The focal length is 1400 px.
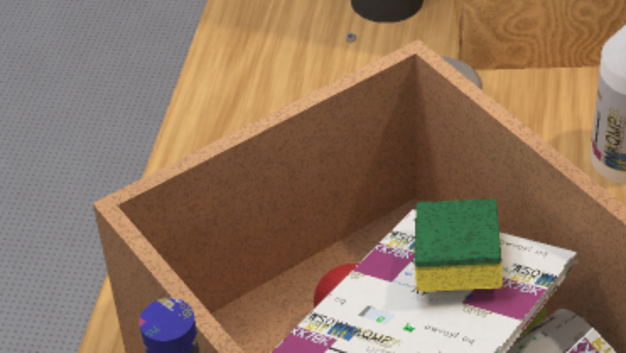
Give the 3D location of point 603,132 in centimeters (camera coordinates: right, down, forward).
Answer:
(25.6, -3.8, 122.4)

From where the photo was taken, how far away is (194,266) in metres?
1.116

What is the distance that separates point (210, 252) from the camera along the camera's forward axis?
44.00 inches

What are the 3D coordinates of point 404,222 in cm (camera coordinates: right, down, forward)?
(7.1, 3.6, 110.2)

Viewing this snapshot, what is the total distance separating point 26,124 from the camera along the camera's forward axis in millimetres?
2262

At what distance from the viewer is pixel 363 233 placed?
1.218 meters

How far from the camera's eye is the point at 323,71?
4.516 ft

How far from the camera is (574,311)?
43.31 inches

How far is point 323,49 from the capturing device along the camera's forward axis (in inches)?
55.13

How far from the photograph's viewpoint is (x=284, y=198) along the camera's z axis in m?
1.134

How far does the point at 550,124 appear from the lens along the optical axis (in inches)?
51.48
